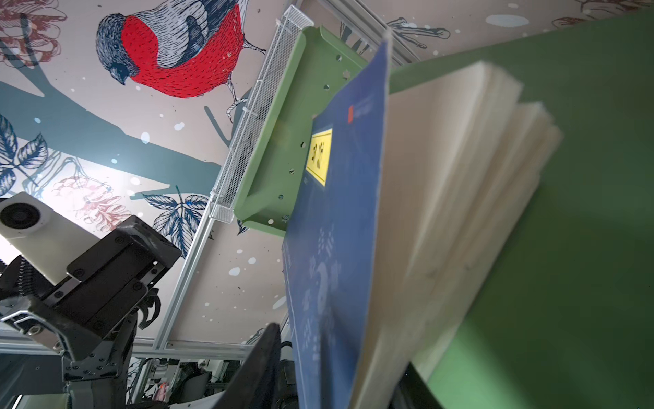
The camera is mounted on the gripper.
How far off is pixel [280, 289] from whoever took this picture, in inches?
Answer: 31.7 inches.
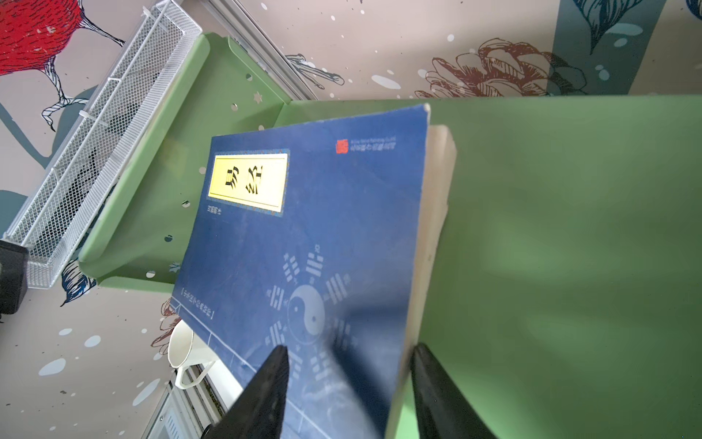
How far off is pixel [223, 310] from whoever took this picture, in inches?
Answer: 5.9 inches.
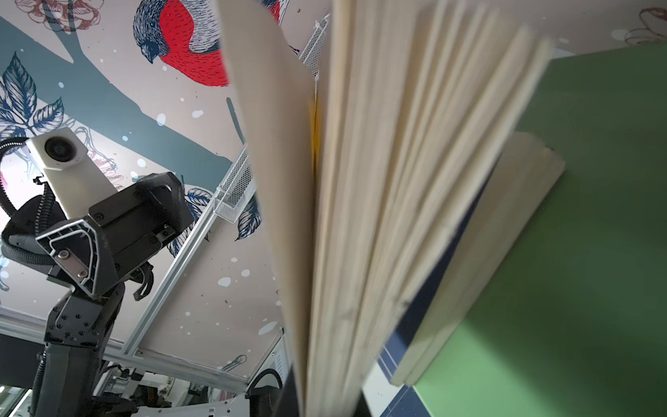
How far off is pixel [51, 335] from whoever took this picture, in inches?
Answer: 11.9 inches.
